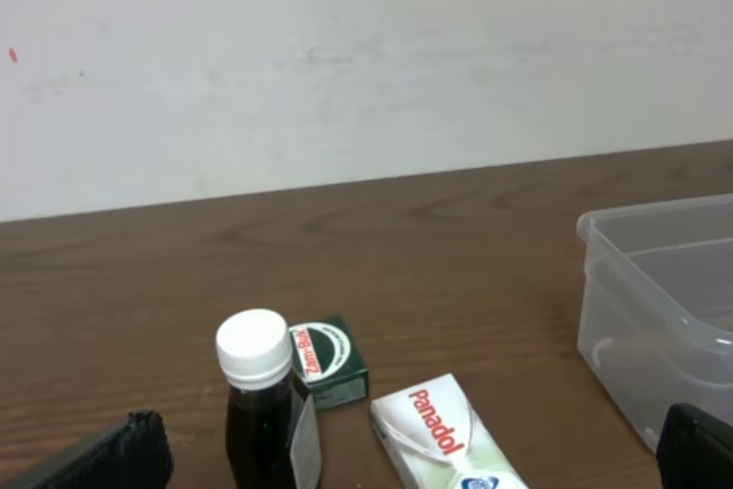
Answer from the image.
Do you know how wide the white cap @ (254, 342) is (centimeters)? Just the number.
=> 3
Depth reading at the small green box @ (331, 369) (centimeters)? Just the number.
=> 31
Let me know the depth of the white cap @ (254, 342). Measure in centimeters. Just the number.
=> 21
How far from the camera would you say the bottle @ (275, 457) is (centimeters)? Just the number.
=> 22
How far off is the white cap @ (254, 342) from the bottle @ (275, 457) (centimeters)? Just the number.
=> 6
